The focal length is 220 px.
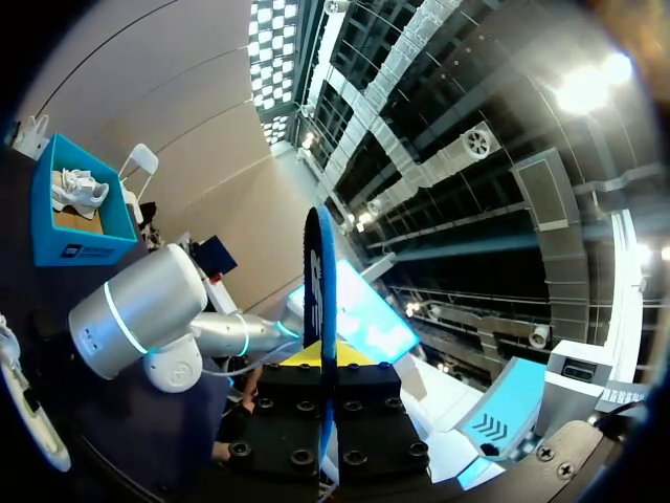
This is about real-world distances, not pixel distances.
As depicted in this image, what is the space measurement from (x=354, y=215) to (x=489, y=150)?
5304 millimetres

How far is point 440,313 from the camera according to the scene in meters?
6.346

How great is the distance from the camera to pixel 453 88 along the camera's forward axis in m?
2.761

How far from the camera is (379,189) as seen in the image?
6.106 metres

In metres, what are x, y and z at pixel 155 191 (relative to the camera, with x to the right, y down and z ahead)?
(-1.993, -0.733, 1.817)

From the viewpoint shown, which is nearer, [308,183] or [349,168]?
[349,168]

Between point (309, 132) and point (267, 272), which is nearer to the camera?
point (267, 272)

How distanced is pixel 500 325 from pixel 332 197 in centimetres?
672.2

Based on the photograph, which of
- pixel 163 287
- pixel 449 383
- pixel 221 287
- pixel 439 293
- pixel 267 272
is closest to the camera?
pixel 163 287

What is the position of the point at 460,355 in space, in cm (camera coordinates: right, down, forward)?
(415.2, 323.7, 585.5)

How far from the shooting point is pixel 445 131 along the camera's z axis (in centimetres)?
355.7

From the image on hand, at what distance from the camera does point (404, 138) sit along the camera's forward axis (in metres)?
4.303

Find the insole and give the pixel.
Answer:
(319, 284)

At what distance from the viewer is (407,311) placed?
7.823m

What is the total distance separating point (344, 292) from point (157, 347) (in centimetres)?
173.7

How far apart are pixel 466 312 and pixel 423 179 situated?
12.925 feet

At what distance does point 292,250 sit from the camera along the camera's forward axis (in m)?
2.271

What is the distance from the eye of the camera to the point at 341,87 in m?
4.198
